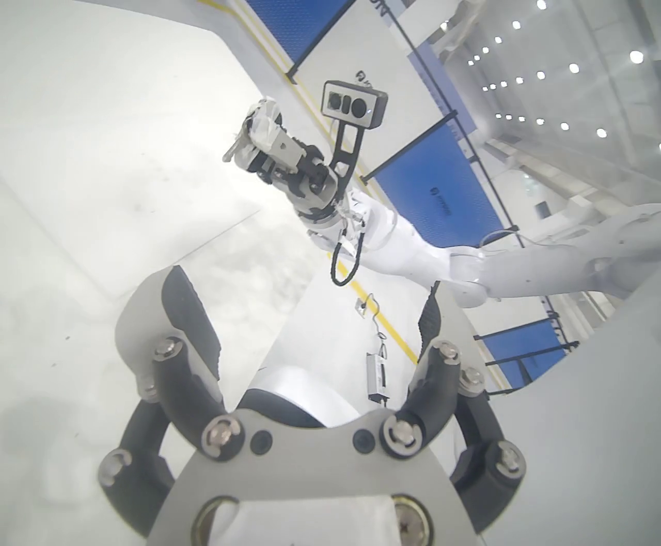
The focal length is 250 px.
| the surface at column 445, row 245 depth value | 3.0 metres. |
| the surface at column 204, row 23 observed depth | 1.8 metres. |
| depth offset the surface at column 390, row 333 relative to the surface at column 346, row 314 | 0.3 metres. |
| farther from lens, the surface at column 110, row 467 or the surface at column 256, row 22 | The surface at column 256, row 22. |
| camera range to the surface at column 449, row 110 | 2.2 metres. |
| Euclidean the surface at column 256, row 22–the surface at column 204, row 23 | 0.7 metres. |
